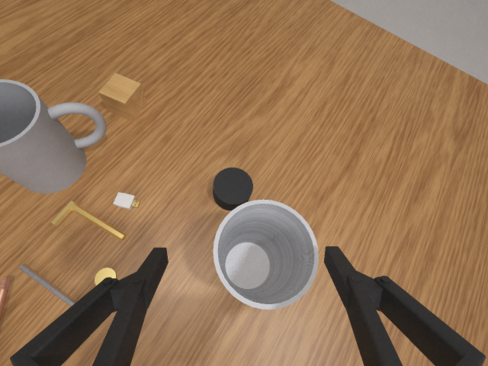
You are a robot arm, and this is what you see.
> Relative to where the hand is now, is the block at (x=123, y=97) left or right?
Left.
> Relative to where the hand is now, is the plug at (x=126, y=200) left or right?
Left.
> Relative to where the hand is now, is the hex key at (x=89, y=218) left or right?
Left.
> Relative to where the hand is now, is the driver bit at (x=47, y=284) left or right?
Left.
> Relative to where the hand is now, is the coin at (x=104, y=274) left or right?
Left.
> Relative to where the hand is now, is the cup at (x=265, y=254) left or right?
Right.
